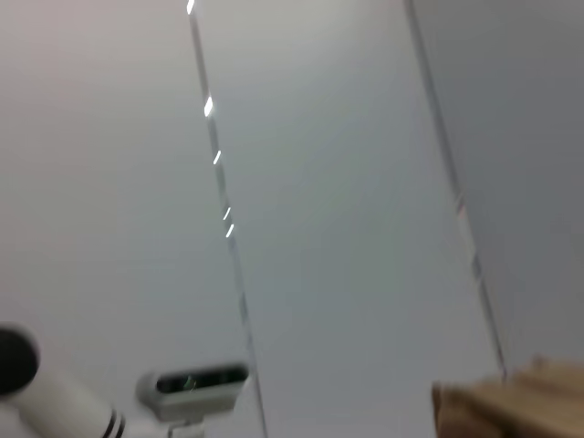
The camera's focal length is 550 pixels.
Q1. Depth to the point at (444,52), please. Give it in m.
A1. 0.958 meters

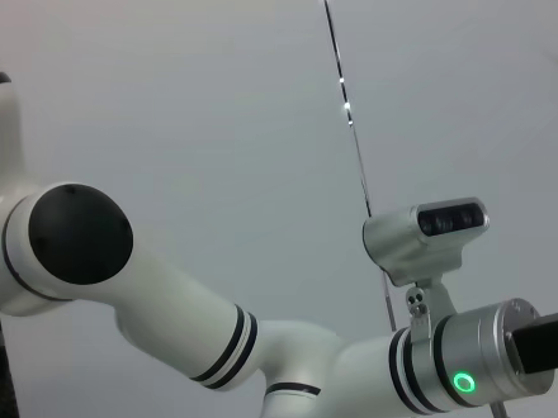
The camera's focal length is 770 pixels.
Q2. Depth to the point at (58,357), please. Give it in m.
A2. 0.839 meters

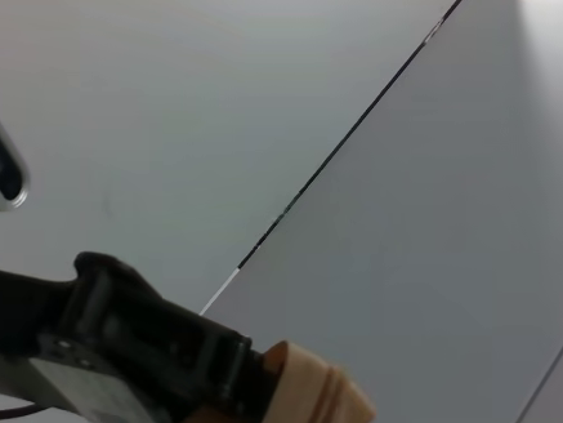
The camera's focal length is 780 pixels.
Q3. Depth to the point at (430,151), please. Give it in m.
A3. 0.834 meters

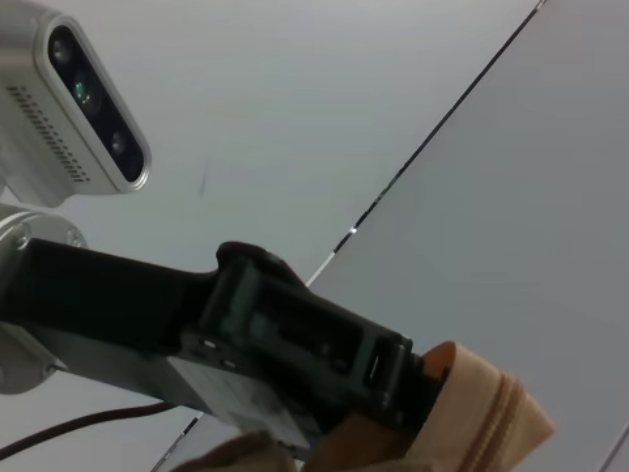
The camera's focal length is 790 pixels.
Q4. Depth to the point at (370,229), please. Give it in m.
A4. 0.844 meters

